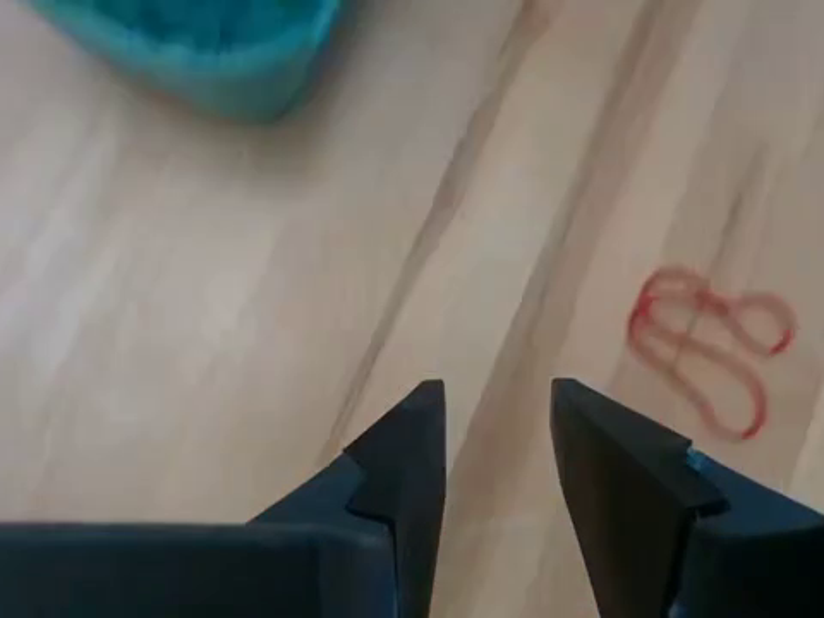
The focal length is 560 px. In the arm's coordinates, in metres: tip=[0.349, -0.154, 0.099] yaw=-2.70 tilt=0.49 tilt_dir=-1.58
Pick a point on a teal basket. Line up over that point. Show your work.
Teal basket: at (254, 50)
Spot straight below the gripper: (409, 389)
Error right in the picture ≈ -0.052 m
Error up in the picture ≈ 0.093 m
Picture right, in the arm's axes = (cos(yaw), sin(yaw)) = (cos(-2.70), sin(-2.70)) = (-0.904, -0.427)
Picture up, in the arm's axes = (-sin(yaw), cos(yaw)) = (0.427, -0.904)
Move = error right × picture right + error up × picture up = -0.052 × (-0.904, -0.427) + 0.093 × (0.427, -0.904) = (0.087, -0.062) m
Goal = tip + move = (0.349, -0.154) + (0.087, -0.062) = (0.436, -0.216) m
Distance to move = √(0.087² + (-0.062)²) = 0.107 m
Lined up to begin with (within 0.02 m)? 0.107 ≥ 0.02, so no
